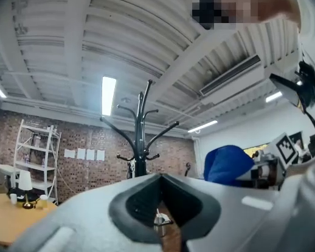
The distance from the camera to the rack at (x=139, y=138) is 0.4 meters.
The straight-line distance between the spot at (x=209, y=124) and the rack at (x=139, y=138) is 2.8 meters.
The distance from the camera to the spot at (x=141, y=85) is 1.9 meters.
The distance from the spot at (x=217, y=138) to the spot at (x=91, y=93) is 4.7 meters.
